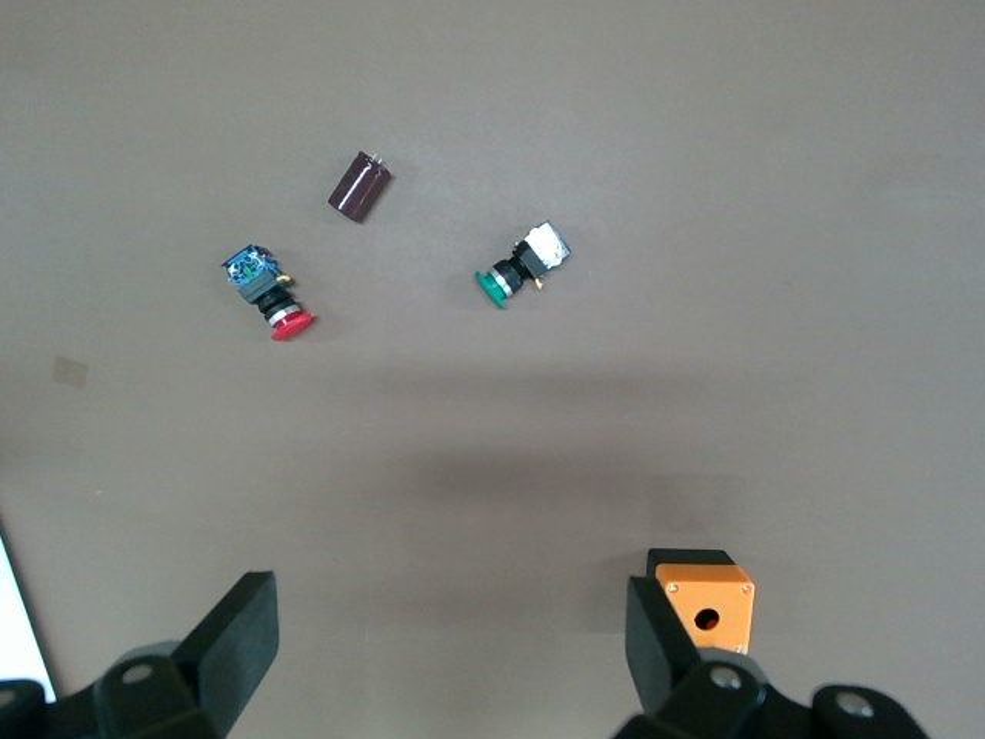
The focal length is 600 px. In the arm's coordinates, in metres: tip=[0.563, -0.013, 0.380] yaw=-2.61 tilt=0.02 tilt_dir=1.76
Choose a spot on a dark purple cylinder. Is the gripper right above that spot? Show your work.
Dark purple cylinder: at (360, 185)
Where the gripper would land: (483, 381)
Error right in the image ≈ -0.097 m
Error up in the image ≈ 0.171 m
Image right, in the arm's axes = (cos(yaw), sin(yaw)) = (cos(-2.61), sin(-2.61)) = (-0.862, -0.507)
Image up, in the arm's axes = (-sin(yaw), cos(yaw)) = (0.507, -0.862)
Move = error right × image right + error up × image up = -0.097 × (-0.862, -0.507) + 0.171 × (0.507, -0.862) = (0.170, -0.098) m
Target = tip + move = (0.563, -0.013) + (0.170, -0.098) = (0.733, -0.111) m
Length of the move = √(0.170² + (-0.098)²) = 0.196 m
Lined up (within 0.02 m)? 0.196 ≥ 0.02, so no
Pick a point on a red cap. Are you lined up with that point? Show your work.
Red cap: at (293, 324)
Where the gripper would land: (483, 381)
Error right in the image ≈ -0.160 m
Error up in the image ≈ 0.057 m
Image right, in the arm's axes = (cos(yaw), sin(yaw)) = (cos(-2.61), sin(-2.61)) = (-0.862, -0.507)
Image up, in the arm's axes = (-sin(yaw), cos(yaw)) = (0.507, -0.862)
Move = error right × image right + error up × image up = -0.160 × (-0.862, -0.507) + 0.057 × (0.507, -0.862) = (0.167, 0.032) m
Target = tip + move = (0.563, -0.013) + (0.167, 0.032) = (0.730, 0.019) m
Length of the move = √(0.167² + 0.032²) = 0.170 m
Lined up (within 0.02 m)? 0.170 ≥ 0.02, so no
